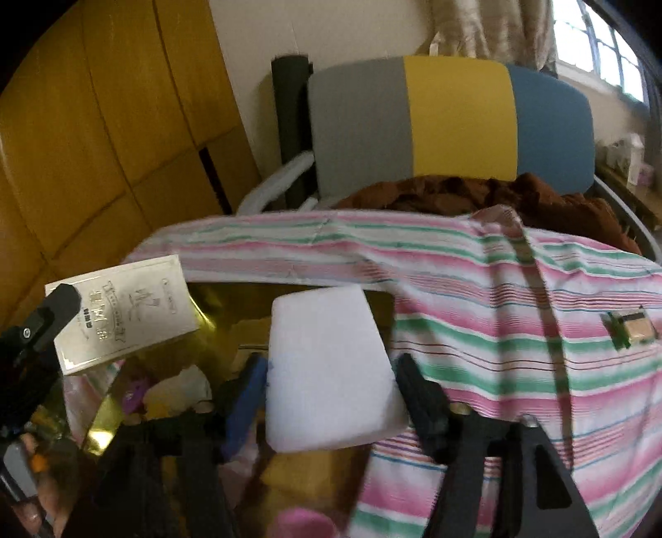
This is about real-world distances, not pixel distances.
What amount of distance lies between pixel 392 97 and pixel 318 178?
0.427 metres

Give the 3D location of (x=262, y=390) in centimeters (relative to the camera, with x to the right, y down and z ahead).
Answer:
(-3.0, 4.5, 10.5)

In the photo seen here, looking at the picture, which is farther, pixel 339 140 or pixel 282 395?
pixel 339 140

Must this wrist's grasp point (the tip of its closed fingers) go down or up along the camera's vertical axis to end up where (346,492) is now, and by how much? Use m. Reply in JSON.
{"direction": "down", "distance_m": 0.085}

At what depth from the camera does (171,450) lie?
61 millimetres

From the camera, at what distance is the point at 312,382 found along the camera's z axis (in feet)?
0.342

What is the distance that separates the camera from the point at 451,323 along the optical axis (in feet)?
0.743

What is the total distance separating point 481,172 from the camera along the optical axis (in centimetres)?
67.8

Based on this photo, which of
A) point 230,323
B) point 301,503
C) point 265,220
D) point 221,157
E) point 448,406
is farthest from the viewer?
point 221,157

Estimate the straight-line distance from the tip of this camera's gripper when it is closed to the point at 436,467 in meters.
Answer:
0.121

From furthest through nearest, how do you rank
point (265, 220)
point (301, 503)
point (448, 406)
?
1. point (265, 220)
2. point (301, 503)
3. point (448, 406)

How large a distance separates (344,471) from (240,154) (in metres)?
1.392

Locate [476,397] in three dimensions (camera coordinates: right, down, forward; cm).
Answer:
(12.2, 8.9, 17.1)

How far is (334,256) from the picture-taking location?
339 millimetres

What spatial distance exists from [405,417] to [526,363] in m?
0.176

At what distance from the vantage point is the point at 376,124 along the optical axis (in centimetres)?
73.2

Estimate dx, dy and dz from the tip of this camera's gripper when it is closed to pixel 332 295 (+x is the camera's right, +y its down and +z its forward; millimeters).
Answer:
(1, -33, 23)

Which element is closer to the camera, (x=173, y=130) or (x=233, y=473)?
(x=233, y=473)

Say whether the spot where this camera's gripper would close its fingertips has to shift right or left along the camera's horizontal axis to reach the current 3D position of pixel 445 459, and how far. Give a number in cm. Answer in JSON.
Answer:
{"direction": "right", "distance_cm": 3.6}

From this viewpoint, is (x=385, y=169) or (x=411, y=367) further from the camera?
(x=385, y=169)

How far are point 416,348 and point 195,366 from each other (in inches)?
8.47

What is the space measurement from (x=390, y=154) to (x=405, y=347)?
76.9cm

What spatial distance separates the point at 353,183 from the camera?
884mm

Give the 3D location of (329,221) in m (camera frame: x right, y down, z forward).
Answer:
(0.001, -0.111, 0.408)

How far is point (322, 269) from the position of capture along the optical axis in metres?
0.328

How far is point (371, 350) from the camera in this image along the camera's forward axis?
0.116 meters

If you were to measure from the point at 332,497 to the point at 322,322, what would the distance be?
4.33 inches
